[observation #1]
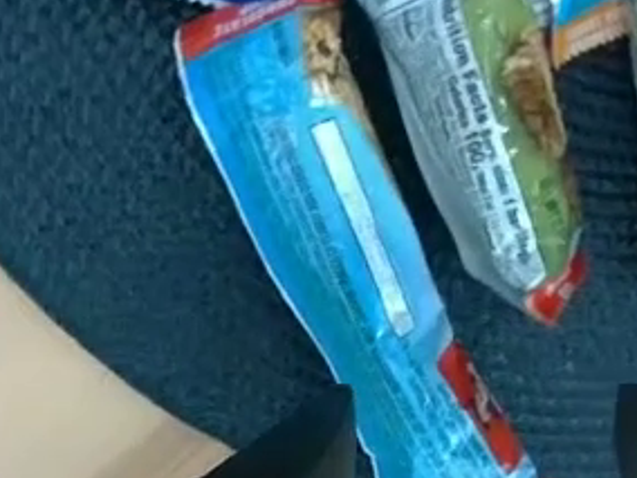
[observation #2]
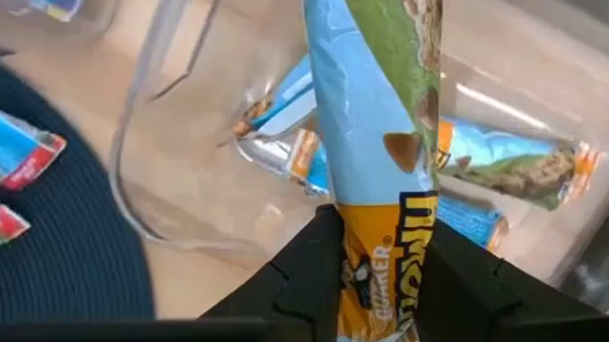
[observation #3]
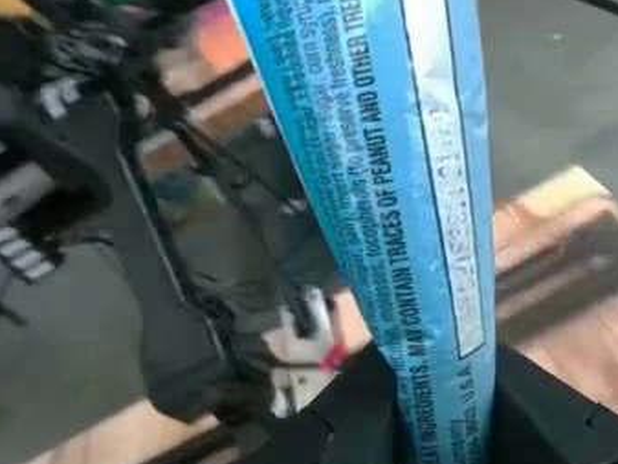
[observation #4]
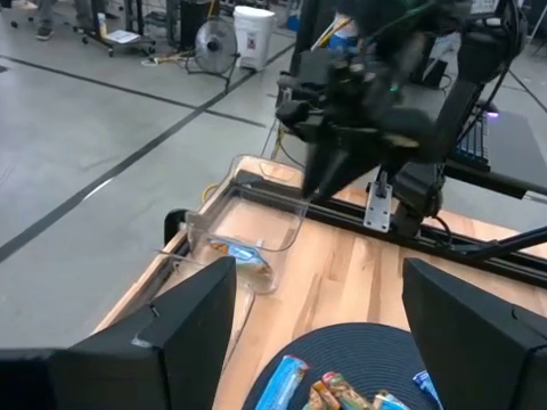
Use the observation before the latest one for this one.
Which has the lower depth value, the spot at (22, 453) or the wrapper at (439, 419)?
Should be the wrapper at (439, 419).
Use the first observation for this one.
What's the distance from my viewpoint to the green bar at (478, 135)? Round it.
6 inches from the camera.
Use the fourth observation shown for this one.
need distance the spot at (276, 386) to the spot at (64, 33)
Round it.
Close to 201 inches.
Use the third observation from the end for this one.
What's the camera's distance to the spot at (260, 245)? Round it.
The depth is 11 inches.
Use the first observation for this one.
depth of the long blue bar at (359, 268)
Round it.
6 inches or so.
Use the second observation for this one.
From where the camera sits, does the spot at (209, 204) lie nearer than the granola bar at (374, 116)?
no
